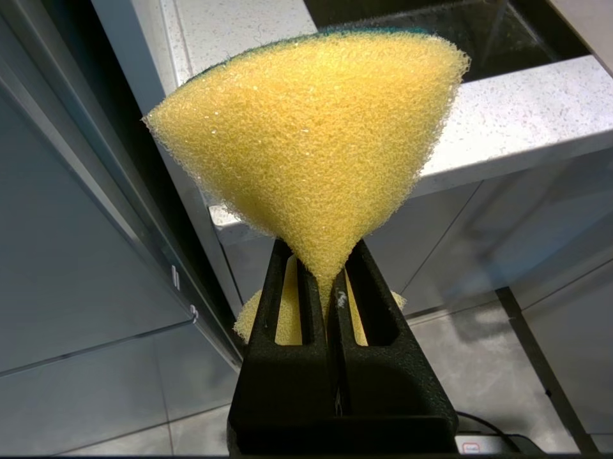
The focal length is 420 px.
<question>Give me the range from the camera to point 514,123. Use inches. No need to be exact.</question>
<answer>roughly 17 in</answer>
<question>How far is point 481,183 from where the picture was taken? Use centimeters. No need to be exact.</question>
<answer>roughly 47 cm</answer>
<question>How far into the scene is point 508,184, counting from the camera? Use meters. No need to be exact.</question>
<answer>roughly 0.50 m</answer>
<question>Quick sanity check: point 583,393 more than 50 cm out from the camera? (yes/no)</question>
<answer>yes</answer>
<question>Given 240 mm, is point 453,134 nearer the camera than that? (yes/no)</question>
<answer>no</answer>
